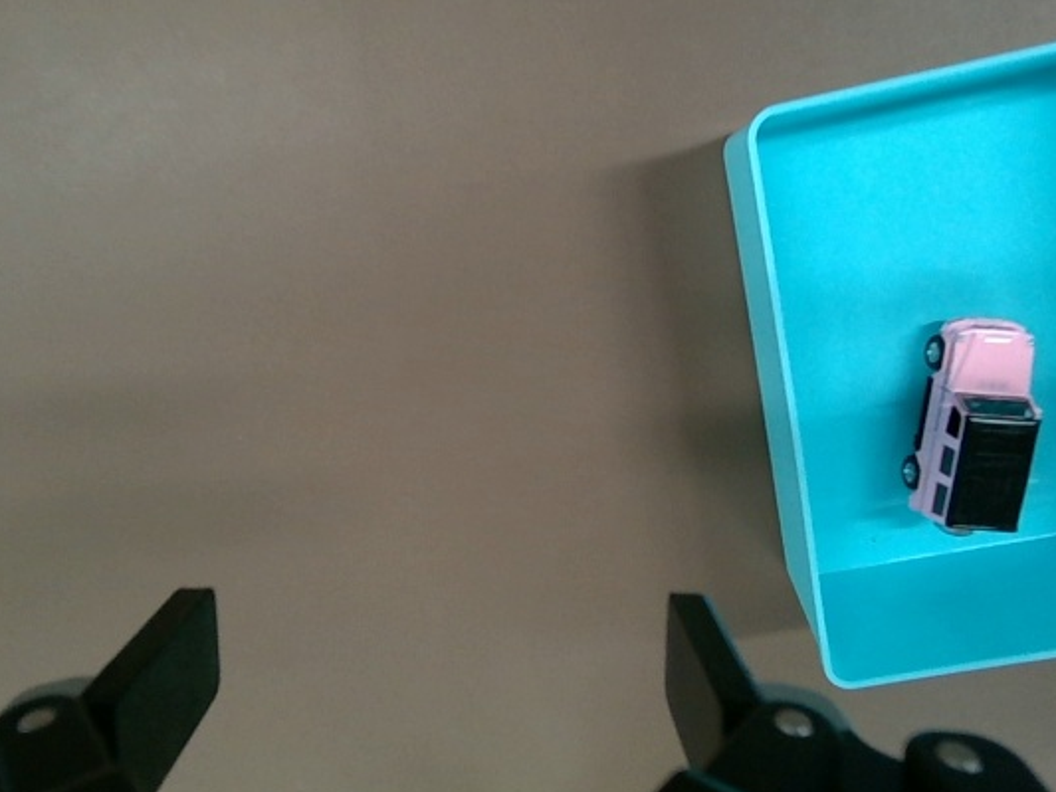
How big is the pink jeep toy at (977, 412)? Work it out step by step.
True size ≈ 13.2 cm
Edges: (953, 532), (996, 318)
Apparent size = √((996 - 953)² + (532 - 318)²) = 218 px
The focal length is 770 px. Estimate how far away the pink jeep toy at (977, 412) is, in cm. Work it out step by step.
Depth = focal length × true size / apparent size = 770 × 13.2 / 218 = 46.6 cm
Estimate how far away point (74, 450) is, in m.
0.54
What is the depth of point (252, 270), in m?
0.51
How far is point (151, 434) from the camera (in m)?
0.54
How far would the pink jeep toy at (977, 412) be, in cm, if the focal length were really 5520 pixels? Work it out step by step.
Depth = focal length × true size / apparent size = 5520 × 13.2 / 218 = 334.2 cm
